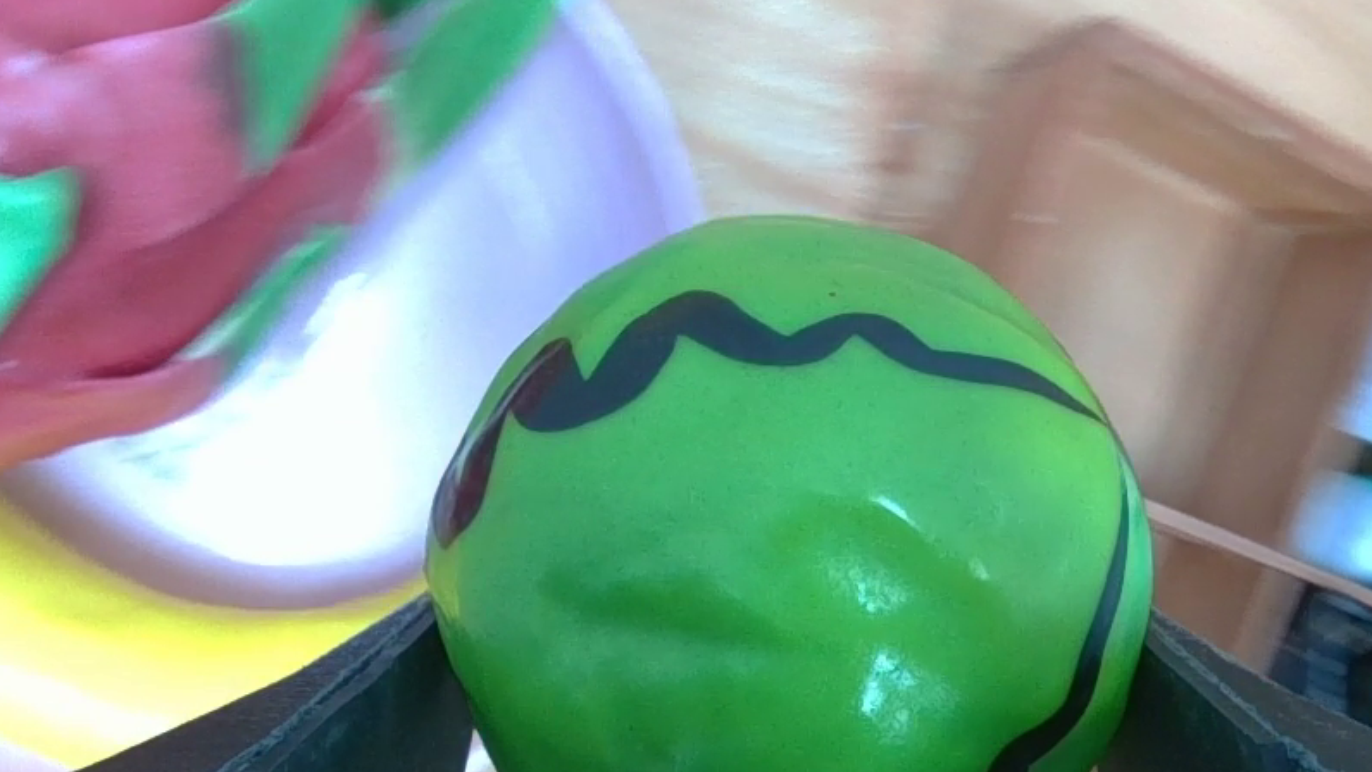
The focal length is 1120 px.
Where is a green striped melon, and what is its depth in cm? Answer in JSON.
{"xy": [786, 600], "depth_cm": 9.7}
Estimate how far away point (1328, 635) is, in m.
0.248
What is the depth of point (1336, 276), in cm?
26.4
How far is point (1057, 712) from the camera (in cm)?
10.8
